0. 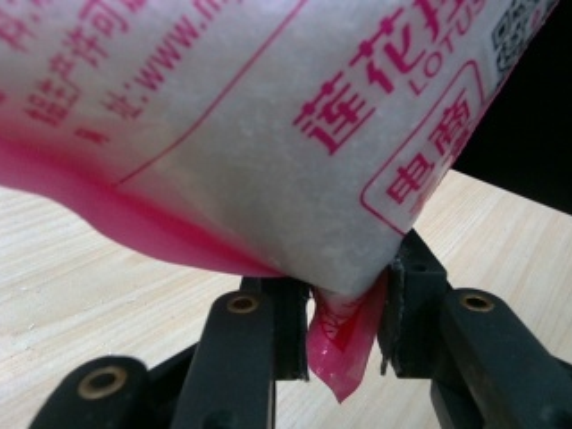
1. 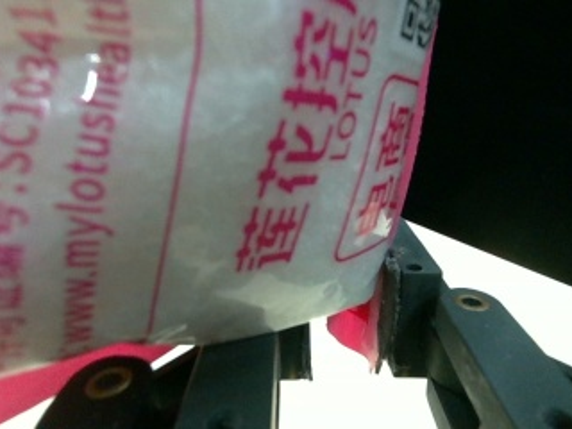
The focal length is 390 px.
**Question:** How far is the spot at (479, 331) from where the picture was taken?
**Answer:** 6 centimetres

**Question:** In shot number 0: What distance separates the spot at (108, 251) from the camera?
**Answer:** 20 centimetres

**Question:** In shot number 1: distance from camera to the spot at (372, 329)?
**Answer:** 9 centimetres

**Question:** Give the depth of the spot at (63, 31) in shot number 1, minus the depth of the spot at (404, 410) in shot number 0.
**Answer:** -11 centimetres

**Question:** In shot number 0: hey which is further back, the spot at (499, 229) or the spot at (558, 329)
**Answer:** The spot at (499, 229)

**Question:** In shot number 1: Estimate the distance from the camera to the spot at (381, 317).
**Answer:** 8 centimetres

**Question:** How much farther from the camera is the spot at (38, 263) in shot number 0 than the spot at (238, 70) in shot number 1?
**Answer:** 15 centimetres

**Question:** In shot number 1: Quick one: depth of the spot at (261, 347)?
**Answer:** 6 centimetres

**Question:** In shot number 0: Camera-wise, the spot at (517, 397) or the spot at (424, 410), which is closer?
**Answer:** The spot at (517, 397)

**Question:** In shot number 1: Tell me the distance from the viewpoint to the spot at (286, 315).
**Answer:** 7 centimetres

